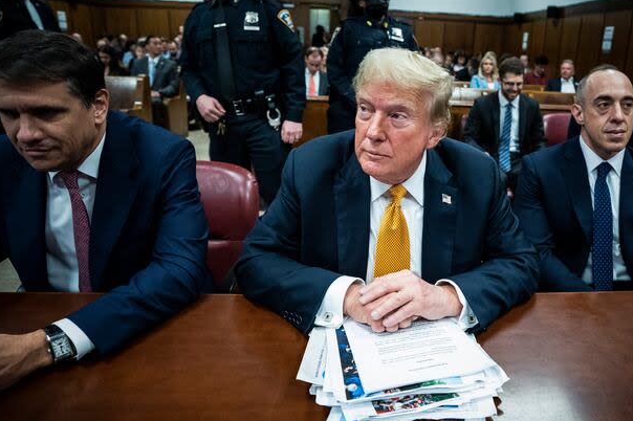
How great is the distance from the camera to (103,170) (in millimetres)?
1355

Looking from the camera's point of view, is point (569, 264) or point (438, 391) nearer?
point (438, 391)

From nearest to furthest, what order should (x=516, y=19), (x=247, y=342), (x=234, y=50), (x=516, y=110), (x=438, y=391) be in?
1. (x=438, y=391)
2. (x=247, y=342)
3. (x=234, y=50)
4. (x=516, y=110)
5. (x=516, y=19)

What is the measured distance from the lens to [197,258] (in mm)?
1310

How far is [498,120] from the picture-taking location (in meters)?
3.92

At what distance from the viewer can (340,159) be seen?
139cm

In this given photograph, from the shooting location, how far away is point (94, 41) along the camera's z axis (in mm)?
13667

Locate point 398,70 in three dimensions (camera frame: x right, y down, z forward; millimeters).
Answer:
(216, -366, 1227)

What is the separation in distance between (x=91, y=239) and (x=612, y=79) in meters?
2.01

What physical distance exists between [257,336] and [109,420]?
335 mm

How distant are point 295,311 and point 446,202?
20.9 inches

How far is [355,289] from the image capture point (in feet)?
3.69

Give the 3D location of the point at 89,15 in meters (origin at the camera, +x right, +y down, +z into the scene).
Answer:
(-6.09, -5.27, 13.18)

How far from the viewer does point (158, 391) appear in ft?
2.92

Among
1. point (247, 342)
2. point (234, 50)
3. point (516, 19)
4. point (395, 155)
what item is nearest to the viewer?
point (247, 342)

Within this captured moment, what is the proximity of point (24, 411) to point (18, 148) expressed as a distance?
0.70 meters

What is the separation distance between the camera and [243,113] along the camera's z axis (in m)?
2.81

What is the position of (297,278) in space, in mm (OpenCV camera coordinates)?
(-47, 168, 1178)

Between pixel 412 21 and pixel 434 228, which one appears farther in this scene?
pixel 412 21

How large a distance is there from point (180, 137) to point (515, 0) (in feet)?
48.4

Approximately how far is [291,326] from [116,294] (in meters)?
0.41

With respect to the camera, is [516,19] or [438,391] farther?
[516,19]

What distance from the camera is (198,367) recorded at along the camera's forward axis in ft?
3.14
